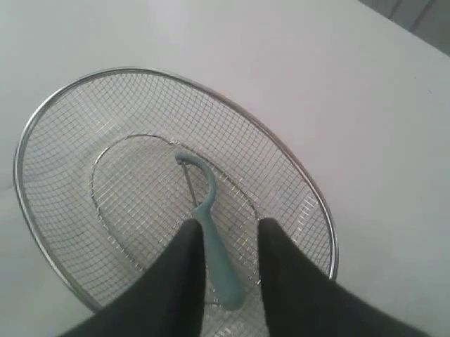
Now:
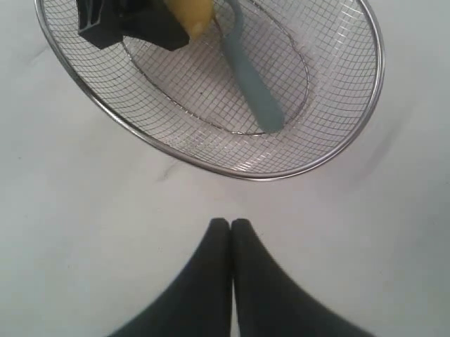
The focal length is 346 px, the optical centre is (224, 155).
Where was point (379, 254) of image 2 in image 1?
out of view
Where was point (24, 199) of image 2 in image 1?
out of view
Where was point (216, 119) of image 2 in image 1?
hidden
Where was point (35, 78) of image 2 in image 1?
out of view
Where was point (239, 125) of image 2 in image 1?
hidden
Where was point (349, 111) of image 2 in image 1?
hidden
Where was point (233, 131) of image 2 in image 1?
hidden
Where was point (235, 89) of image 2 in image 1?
hidden
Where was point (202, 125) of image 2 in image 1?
hidden
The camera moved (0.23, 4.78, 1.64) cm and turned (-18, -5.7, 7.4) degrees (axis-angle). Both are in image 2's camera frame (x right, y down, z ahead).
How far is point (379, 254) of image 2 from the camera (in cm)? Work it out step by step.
Same point in image 1: out of view, so can't triangulate
Depth by eye ≈ 31.1 cm
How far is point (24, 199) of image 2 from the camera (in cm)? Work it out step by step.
Same point in image 1: out of view, so can't triangulate
Depth by eye ≈ 34.3 cm
